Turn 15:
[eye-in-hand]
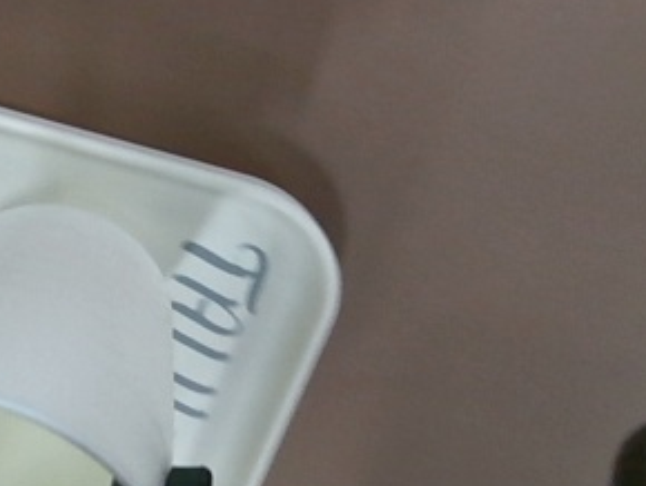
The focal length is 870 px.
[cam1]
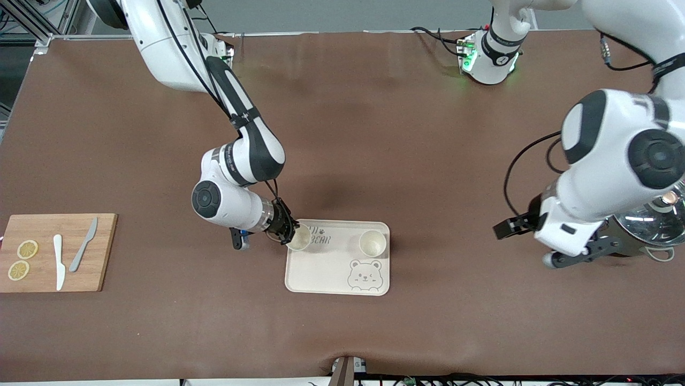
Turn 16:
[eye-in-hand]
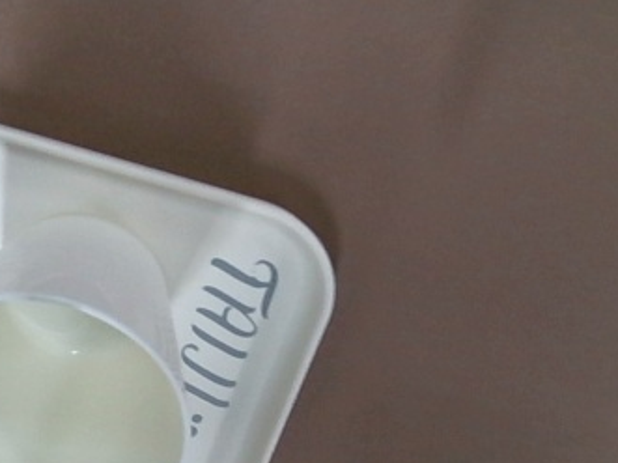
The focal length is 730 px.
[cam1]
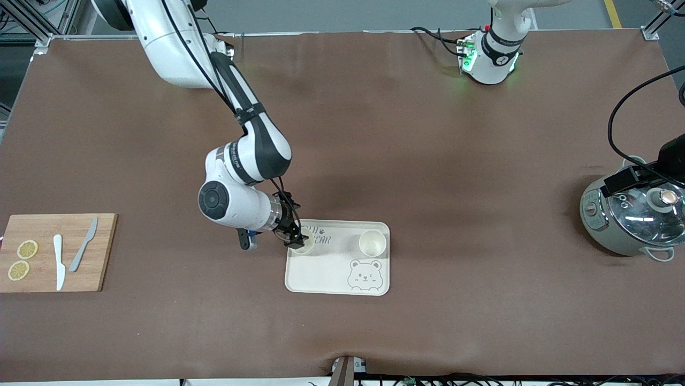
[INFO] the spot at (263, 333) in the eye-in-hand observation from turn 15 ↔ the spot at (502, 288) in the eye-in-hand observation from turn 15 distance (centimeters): 6.9
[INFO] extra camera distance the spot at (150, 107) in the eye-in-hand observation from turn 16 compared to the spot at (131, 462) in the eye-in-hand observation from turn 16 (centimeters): 4.2
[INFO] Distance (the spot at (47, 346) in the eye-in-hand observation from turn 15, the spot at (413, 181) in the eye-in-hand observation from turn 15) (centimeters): 11.9
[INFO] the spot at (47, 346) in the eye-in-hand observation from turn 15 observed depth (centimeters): 14.4
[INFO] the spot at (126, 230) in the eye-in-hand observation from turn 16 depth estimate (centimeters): 23.7
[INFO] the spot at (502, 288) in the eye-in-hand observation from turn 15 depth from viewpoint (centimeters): 25.4
